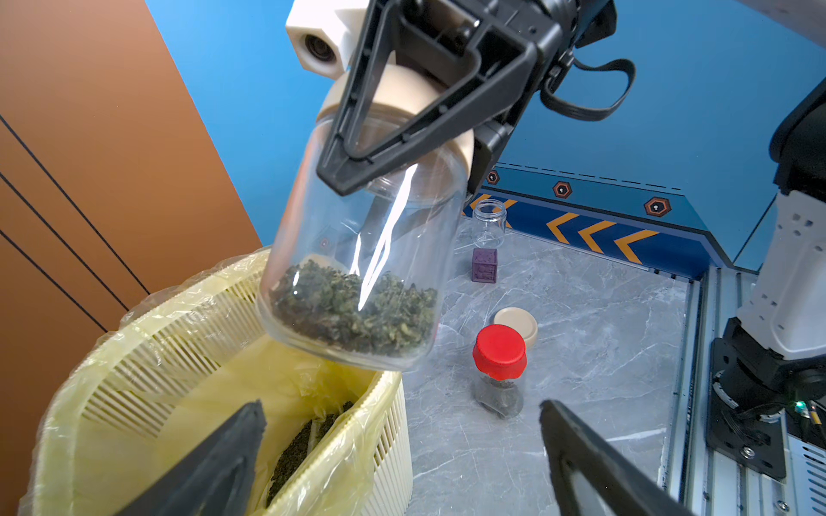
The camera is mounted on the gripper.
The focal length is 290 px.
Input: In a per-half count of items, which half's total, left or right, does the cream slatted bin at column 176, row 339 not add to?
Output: Right
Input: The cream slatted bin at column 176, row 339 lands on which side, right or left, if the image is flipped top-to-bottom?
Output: Left
